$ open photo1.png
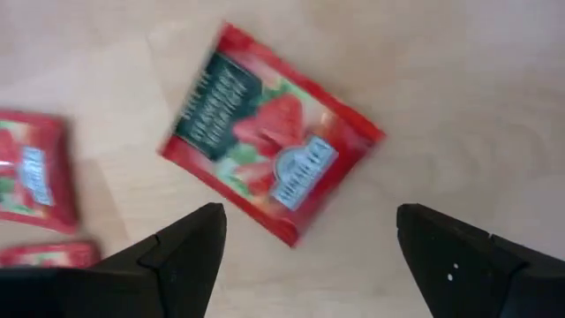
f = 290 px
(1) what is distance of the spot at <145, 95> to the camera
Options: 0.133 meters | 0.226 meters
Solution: 0.133 meters
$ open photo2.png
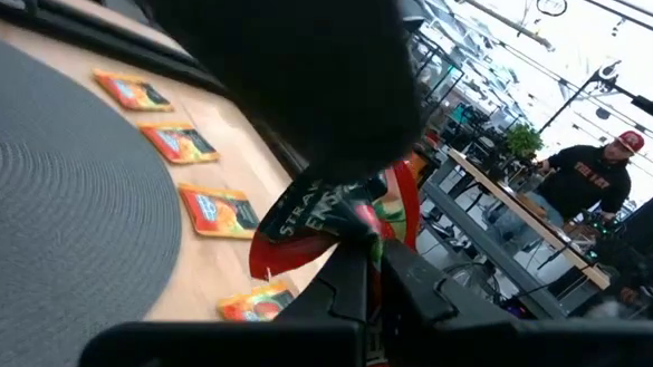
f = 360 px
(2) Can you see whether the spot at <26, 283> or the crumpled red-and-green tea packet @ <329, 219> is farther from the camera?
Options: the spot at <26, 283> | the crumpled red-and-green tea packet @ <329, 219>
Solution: the spot at <26, 283>
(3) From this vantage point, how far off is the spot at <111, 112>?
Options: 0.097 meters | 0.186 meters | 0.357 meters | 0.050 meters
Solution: 0.357 meters
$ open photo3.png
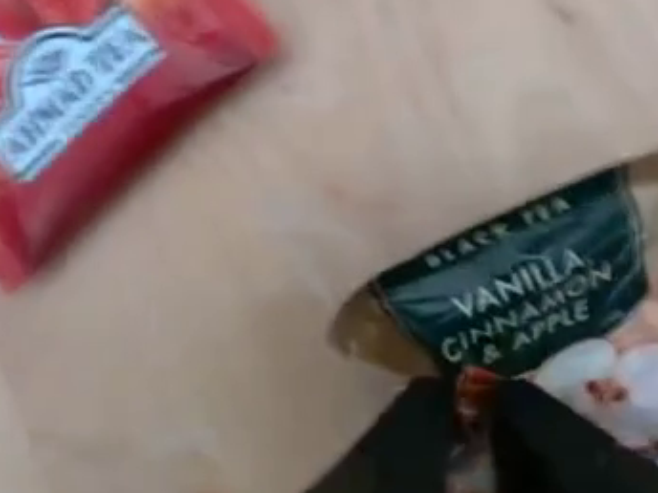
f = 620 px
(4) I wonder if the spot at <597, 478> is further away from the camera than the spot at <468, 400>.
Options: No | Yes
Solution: No
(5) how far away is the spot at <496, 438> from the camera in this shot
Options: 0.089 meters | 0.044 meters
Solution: 0.089 meters
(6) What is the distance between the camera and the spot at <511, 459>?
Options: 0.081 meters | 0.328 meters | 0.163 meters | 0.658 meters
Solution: 0.081 meters
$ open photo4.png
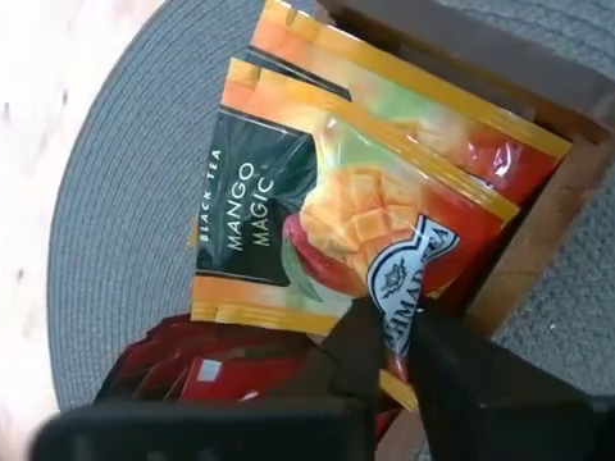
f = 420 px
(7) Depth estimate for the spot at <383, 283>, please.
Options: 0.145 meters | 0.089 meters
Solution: 0.089 meters
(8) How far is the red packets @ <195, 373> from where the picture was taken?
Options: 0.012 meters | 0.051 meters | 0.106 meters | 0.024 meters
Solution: 0.106 meters
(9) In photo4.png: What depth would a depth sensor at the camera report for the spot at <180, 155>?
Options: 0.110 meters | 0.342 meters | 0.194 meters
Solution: 0.194 meters
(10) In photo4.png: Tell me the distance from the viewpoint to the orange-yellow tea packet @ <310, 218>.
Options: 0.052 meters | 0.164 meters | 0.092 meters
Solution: 0.092 meters
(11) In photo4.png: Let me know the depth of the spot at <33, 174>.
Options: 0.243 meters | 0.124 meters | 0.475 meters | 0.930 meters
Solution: 0.243 meters
